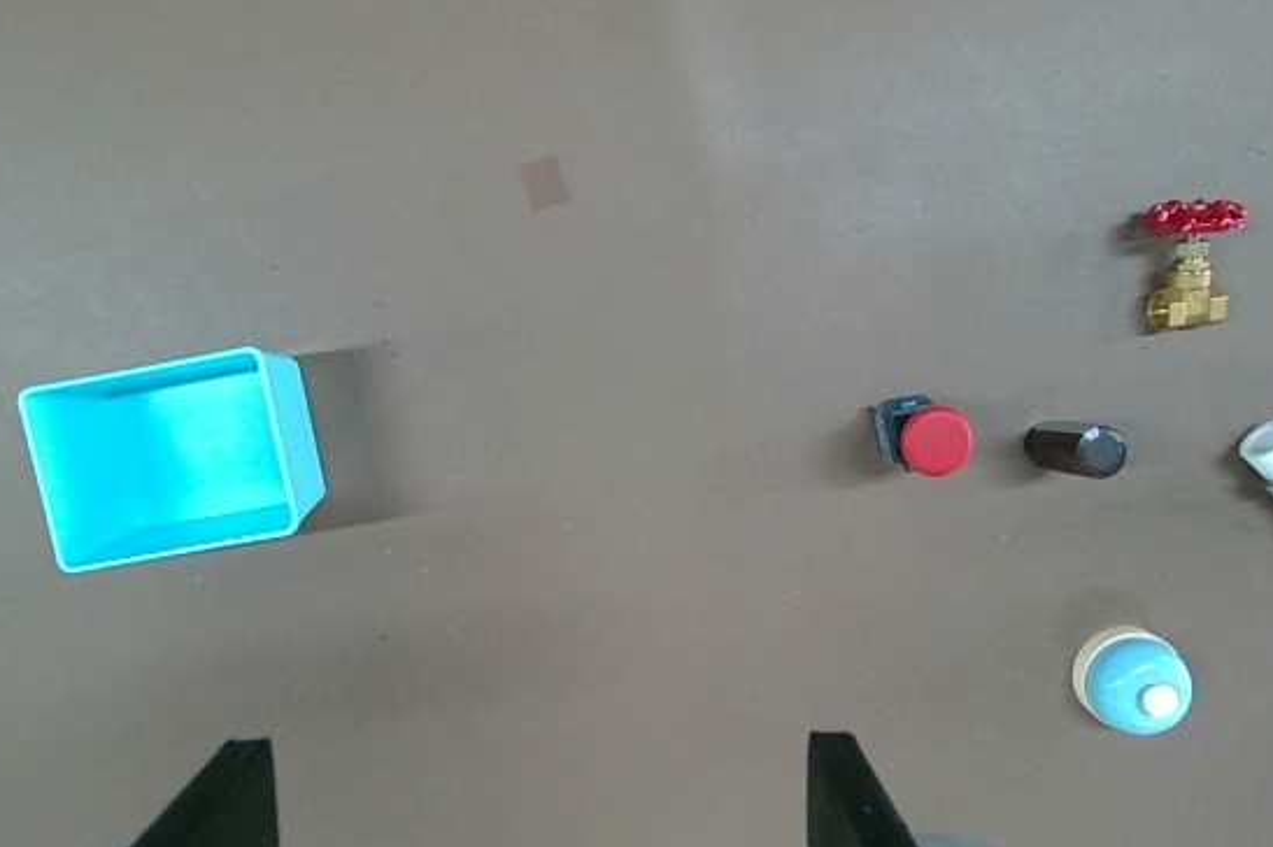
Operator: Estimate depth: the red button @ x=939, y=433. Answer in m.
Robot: 0.48 m.
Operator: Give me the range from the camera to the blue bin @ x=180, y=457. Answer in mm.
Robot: 578 mm.
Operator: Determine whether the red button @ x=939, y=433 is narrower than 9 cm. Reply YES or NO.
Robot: YES.
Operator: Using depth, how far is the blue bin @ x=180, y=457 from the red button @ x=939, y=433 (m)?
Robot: 0.46 m.
